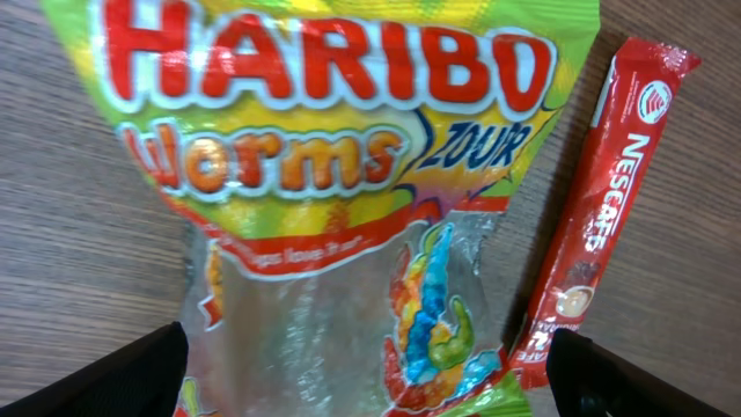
**In a swap of the red Nescafe stick located at (650, 68) and the packet located at (332, 125), is the red Nescafe stick located at (650, 68)'s trip across the image toward the right or left?
[A] right
[B] left**
B

**In a nearest-first ordering of the red Nescafe stick located at (650, 68) and the packet located at (332, 125) by distance from the camera, would placing the packet located at (332, 125) first be wrong or correct?
[A] wrong
[B] correct**
B

**After a quarter turn clockwise, is the red Nescafe stick located at (650, 68) above or below the packet located at (332, 125)?
[A] below
[B] above**
A

**With only the camera's flash lighting them and equally reflective surfaces, which should I tell someone will look brighter, the packet located at (332, 125) or the red Nescafe stick located at (650, 68)?
[A] the red Nescafe stick
[B] the packet**
B

